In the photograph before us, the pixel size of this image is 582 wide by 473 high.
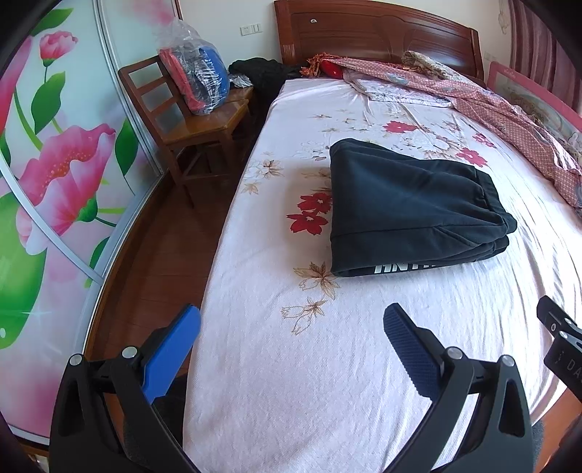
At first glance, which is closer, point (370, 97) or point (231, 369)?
point (231, 369)

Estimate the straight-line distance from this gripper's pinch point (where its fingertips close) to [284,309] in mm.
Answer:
132

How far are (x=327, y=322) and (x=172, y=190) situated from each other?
55.92 inches

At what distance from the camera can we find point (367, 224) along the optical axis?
24.3cm

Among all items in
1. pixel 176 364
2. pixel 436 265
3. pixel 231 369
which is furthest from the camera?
pixel 436 265

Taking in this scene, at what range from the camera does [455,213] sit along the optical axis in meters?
0.231

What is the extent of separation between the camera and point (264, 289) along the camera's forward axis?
274mm

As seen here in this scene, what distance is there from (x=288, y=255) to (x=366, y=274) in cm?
10.6

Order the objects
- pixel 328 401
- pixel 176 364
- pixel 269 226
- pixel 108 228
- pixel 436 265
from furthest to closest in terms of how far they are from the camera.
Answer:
1. pixel 108 228
2. pixel 269 226
3. pixel 436 265
4. pixel 328 401
5. pixel 176 364

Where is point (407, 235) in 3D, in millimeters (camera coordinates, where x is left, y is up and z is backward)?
(-132, 10, -228)

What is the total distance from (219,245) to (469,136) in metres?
0.813

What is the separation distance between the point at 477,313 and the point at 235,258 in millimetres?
347

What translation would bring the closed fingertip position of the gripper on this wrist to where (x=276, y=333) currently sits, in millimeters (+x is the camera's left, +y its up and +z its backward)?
(16, -65, -108)

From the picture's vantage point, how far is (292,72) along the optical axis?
101.5 cm

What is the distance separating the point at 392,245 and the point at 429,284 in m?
0.084

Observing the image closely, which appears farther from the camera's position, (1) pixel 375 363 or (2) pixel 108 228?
(2) pixel 108 228

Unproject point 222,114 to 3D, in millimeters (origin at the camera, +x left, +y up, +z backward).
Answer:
(313, 603, -873)

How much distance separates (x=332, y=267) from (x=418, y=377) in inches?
7.35

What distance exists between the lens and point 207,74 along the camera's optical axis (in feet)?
2.611

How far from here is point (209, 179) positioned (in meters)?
0.963

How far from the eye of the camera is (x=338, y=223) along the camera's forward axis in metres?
0.262

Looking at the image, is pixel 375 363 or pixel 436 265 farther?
pixel 436 265

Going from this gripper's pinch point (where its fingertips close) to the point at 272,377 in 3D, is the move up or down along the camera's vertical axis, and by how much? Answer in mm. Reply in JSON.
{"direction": "down", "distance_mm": 106}

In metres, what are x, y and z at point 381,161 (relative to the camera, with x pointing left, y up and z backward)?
(-0.136, 0.126, -0.300)

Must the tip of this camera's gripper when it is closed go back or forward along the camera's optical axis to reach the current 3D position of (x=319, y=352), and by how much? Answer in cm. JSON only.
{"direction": "forward", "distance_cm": 8.9}

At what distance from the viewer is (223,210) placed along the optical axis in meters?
1.130

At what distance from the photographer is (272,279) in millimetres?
282
